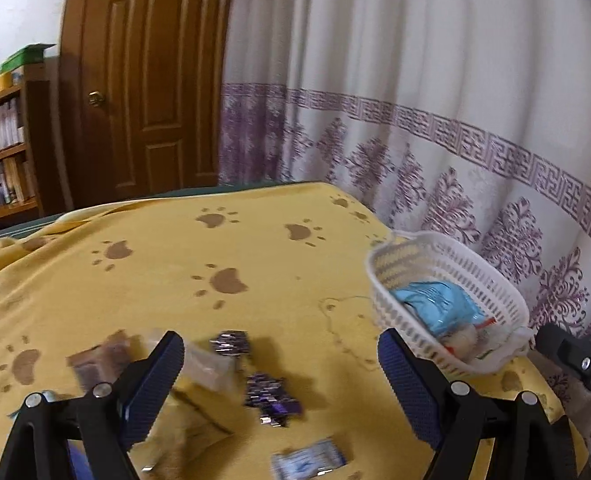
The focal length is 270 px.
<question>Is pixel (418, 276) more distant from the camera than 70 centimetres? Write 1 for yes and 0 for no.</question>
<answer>0</answer>
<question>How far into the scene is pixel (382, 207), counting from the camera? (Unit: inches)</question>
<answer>~24.2 inches.</answer>
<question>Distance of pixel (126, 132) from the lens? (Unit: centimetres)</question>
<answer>~102.0 centimetres.</answer>
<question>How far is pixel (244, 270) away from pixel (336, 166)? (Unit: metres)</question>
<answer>~0.546 metres.</answer>
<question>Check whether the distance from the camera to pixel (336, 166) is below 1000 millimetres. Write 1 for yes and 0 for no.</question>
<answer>1</answer>
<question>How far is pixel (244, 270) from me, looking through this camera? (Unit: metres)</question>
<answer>~0.319 metres.</answer>
